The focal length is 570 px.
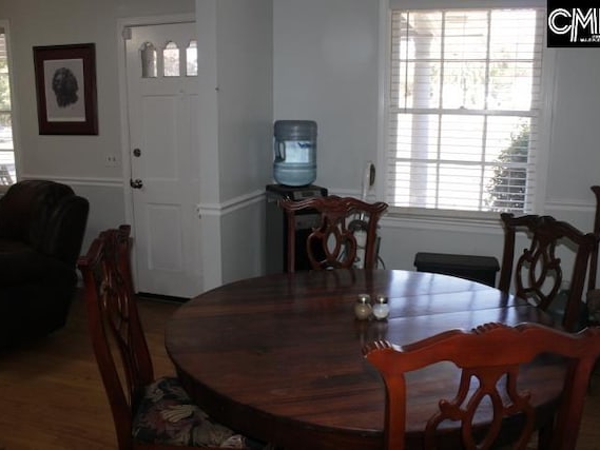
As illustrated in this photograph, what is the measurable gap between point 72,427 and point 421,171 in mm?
2569

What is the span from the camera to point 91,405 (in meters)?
2.90

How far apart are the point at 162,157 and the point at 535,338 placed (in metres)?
3.69

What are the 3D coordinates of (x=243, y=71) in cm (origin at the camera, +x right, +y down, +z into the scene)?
(-35, -96, 354)

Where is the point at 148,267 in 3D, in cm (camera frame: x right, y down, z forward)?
(-122, 34, 459)

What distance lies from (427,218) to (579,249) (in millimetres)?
1727

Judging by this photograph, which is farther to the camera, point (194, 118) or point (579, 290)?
point (194, 118)

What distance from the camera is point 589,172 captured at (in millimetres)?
3476

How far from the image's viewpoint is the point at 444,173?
3.78 meters

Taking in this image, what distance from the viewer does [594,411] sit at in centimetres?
285

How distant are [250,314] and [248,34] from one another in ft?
7.35

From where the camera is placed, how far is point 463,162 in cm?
372

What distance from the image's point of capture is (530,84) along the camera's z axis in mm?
3511

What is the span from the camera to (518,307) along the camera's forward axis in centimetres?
200

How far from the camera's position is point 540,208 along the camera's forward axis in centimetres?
359

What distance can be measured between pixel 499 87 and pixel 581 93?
0.47 meters

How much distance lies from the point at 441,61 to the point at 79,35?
2.84 m

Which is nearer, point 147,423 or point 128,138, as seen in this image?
point 147,423

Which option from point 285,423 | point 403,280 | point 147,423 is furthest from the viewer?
point 403,280

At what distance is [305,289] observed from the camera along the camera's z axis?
2.23m

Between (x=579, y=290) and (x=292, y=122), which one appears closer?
(x=579, y=290)

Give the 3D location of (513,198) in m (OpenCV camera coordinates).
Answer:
(1.37, -0.17, 3.67)

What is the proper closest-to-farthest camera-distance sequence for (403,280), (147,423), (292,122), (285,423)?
(285,423)
(147,423)
(403,280)
(292,122)
